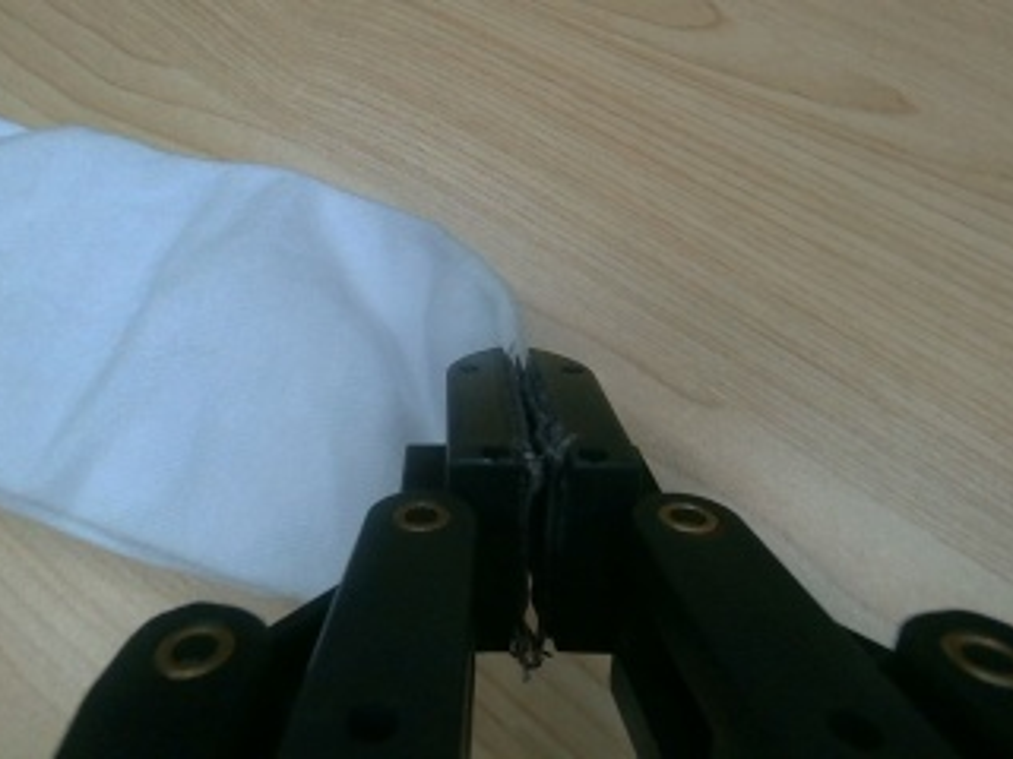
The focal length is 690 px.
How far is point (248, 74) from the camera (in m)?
0.174
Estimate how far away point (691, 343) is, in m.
0.146
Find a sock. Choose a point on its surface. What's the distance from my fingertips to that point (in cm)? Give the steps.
Where the fingertips would meet: at (499, 419), depth ≈ 11.2 cm
Sock: at (131, 333), depth ≈ 13.6 cm
Forward = object depth − fingertip depth = 13.6 − 11.2 = 2.4 cm
Right of the fingertips ≈ -7.1 cm
Down from the fingertips ≈ -1.5 cm
Straight-line distance = √(forward² + right² + down²) = √(2.4² + (-7.1)² + (-1.5)²) = 7.6 cm
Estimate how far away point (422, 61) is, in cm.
17.4
